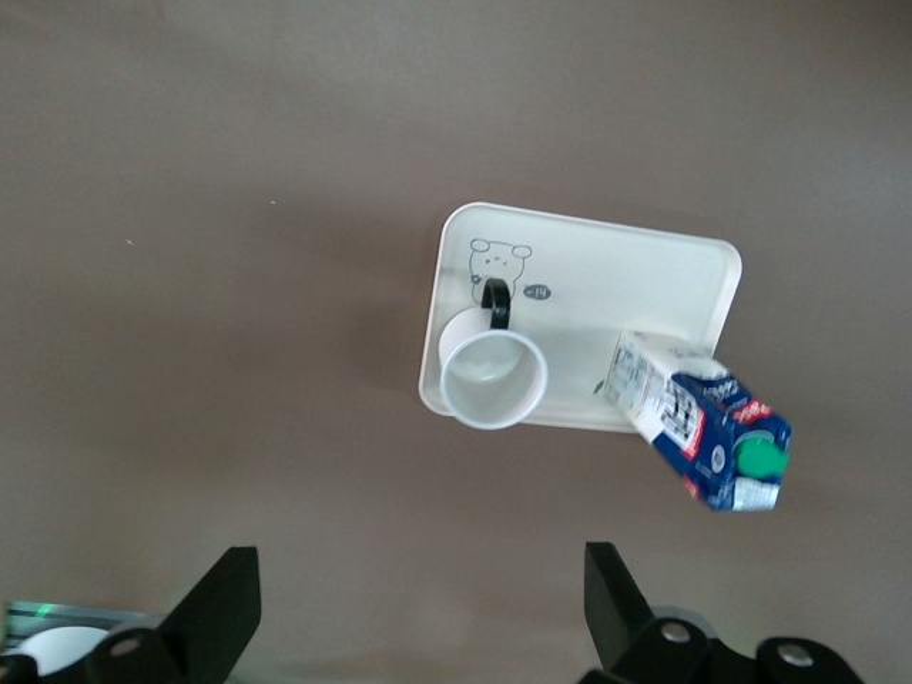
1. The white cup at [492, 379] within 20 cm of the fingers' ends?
no
